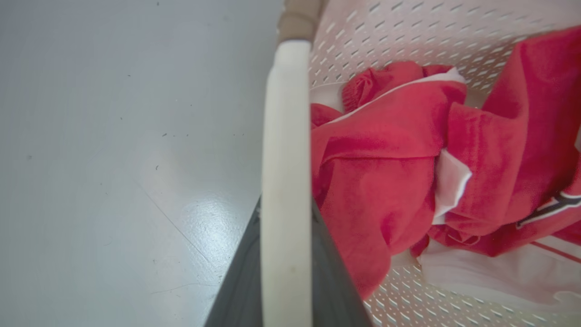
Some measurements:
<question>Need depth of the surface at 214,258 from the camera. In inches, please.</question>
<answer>7.6</answer>
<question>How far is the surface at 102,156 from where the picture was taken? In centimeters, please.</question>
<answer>18.3</answer>
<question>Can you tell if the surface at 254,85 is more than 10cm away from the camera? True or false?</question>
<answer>true</answer>
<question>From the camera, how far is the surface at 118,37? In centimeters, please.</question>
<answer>18.3</answer>
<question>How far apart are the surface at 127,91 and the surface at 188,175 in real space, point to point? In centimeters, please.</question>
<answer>9.0</answer>
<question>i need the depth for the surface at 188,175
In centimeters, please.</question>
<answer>19.3</answer>
